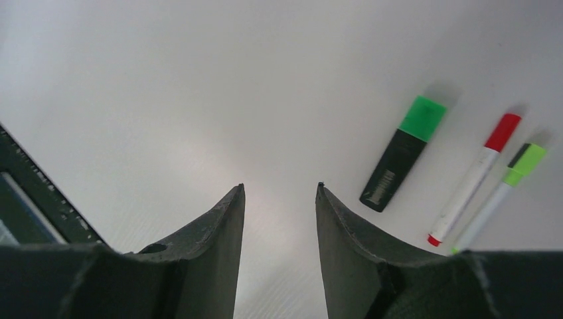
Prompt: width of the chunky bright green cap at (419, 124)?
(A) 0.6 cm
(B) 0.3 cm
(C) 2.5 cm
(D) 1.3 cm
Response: C

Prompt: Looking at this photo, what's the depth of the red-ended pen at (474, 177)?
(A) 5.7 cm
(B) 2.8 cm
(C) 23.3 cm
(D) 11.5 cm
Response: C

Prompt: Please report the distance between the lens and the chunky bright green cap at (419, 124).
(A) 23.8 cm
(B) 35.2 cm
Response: A

